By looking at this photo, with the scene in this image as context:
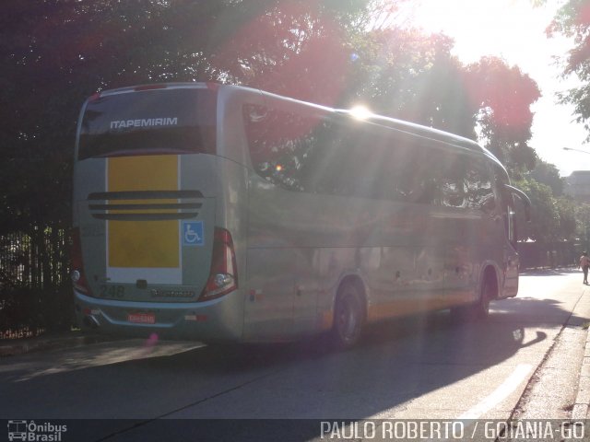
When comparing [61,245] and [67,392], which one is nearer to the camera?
[67,392]

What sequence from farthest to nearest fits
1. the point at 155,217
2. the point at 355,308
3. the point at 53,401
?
1. the point at 355,308
2. the point at 155,217
3. the point at 53,401

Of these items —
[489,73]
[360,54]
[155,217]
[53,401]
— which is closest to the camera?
[53,401]

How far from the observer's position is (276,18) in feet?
50.0

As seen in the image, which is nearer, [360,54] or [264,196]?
[264,196]

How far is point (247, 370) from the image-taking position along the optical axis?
997 centimetres

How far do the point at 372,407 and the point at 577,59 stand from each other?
15.3m

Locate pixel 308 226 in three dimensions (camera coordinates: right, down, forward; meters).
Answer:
(0.17, 0.08, 10.64)

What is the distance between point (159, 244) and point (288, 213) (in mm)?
1703

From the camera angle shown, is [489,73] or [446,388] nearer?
[446,388]

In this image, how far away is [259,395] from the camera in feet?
27.2

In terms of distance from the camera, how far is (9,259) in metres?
13.6

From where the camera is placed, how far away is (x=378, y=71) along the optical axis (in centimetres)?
1967

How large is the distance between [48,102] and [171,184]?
4.12 m

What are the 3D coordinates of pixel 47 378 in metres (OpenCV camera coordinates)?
(-2.87, 1.83, 9.47)

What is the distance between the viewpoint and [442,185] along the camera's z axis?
46.8 feet

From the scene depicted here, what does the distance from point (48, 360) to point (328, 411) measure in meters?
5.28

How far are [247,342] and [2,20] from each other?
679 cm

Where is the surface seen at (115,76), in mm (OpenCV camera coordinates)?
(-2887, -2323, 13148)

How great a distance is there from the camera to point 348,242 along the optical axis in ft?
37.9

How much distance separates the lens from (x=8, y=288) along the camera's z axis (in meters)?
13.6

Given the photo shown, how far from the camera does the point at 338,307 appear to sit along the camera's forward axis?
37.3 feet

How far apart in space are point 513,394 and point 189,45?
26.8ft
